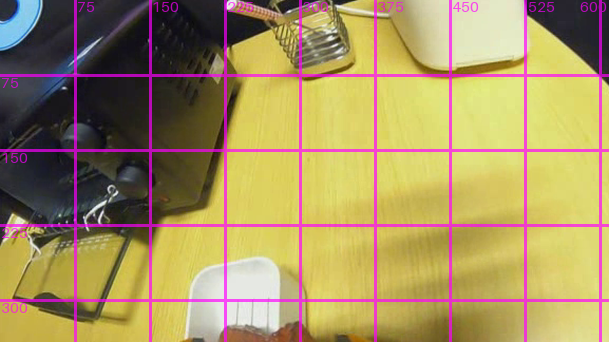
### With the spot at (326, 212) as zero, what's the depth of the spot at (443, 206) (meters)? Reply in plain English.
About -0.038 metres.

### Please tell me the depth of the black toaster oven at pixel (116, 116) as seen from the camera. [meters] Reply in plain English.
I'd say 0.250 metres.

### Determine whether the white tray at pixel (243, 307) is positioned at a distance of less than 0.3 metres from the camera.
yes

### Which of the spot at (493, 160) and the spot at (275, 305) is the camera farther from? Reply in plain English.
The spot at (493, 160) is deeper.

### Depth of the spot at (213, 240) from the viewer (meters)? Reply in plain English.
Roughly 0.306 metres from the viewpoint.

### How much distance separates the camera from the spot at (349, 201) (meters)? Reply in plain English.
The depth is 0.277 metres.

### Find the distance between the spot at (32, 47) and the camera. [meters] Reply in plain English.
The spot at (32, 47) sits about 0.629 metres away.

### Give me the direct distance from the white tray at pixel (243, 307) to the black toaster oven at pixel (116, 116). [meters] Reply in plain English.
The distance is about 0.198 metres.

